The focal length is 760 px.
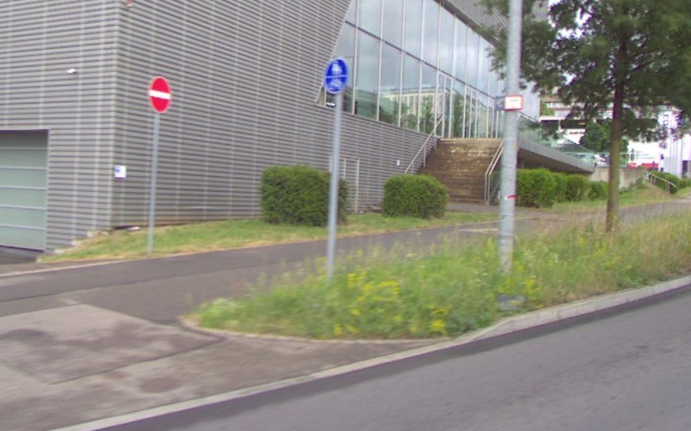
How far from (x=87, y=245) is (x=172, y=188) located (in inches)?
128

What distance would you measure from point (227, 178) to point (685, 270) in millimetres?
11150

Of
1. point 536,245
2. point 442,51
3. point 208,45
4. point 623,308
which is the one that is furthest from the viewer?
point 442,51

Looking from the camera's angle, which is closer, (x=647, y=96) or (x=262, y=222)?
(x=647, y=96)

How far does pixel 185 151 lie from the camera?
18.8 meters

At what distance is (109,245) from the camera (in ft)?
48.1

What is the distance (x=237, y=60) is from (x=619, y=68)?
32.9 feet

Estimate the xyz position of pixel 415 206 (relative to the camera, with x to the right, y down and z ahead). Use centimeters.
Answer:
(207, -28, 2399)

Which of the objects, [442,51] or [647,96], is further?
[442,51]

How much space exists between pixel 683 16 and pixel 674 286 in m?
4.31

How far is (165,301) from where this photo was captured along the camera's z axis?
8.44m

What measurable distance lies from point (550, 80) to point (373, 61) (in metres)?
15.9

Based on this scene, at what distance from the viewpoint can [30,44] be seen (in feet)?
57.1

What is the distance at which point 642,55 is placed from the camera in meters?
17.2

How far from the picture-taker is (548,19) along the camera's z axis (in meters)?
17.0

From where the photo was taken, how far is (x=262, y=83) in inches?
870

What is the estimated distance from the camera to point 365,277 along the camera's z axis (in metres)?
9.08

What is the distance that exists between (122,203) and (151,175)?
4.20 ft

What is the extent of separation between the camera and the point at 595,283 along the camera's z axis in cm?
1142

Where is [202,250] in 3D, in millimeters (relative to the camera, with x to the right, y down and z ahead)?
(-2492, 591, 12937)

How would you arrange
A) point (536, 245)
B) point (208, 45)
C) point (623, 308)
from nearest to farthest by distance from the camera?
1. point (623, 308)
2. point (536, 245)
3. point (208, 45)

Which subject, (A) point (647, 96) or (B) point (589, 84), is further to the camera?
(B) point (589, 84)

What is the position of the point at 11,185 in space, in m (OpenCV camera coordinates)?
(-8.70, -0.74, 18.60)
